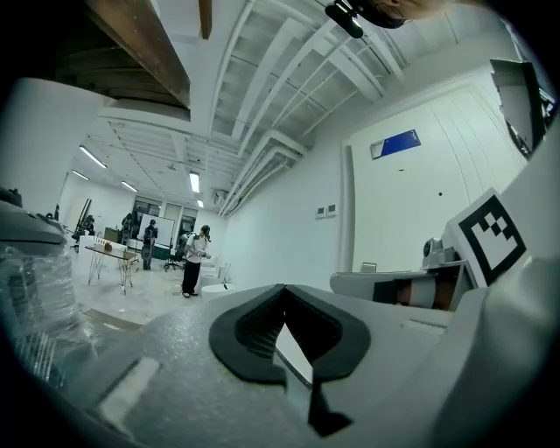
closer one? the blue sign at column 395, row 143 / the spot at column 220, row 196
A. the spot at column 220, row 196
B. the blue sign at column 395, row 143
B
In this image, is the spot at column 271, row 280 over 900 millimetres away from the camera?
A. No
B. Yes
B
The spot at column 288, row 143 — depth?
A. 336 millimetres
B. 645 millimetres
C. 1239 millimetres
C
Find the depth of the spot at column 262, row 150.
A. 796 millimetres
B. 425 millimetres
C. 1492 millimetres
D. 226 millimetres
C
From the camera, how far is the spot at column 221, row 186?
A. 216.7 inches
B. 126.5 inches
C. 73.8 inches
B
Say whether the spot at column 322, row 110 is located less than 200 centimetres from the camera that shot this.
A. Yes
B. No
A
